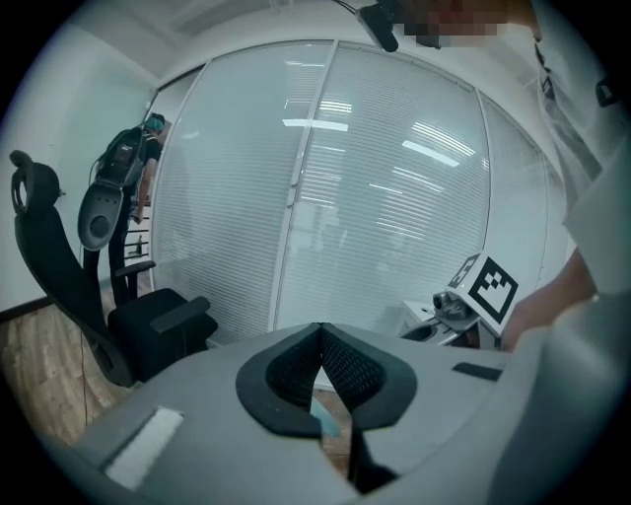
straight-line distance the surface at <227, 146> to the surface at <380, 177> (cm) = 83.5
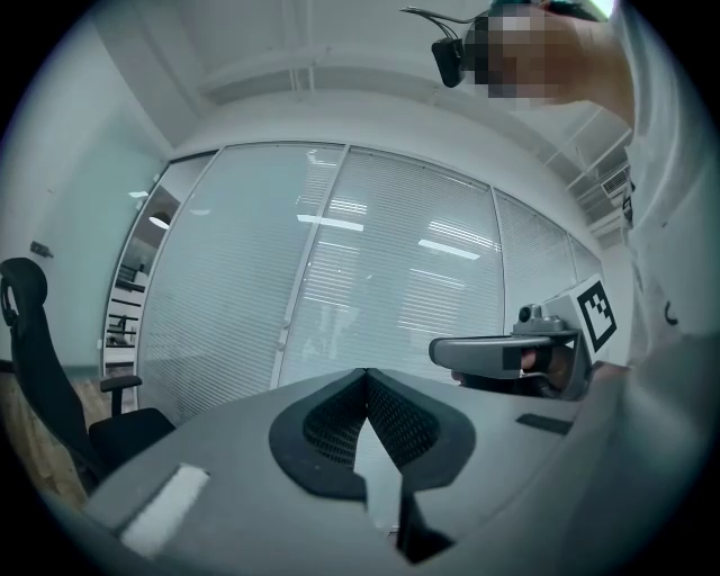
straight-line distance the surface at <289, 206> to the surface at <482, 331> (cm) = 125.0
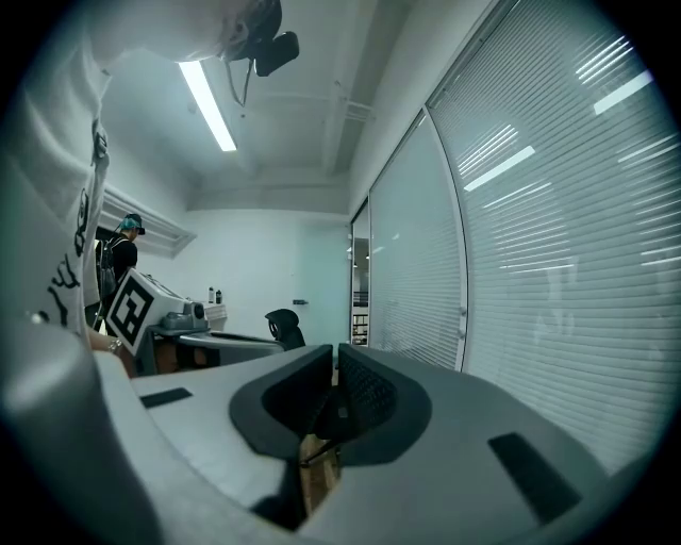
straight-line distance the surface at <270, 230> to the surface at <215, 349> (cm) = 259.4
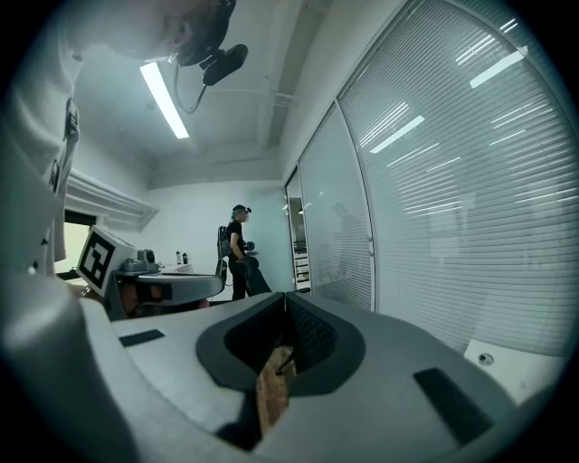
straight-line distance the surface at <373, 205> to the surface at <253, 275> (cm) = 109.8
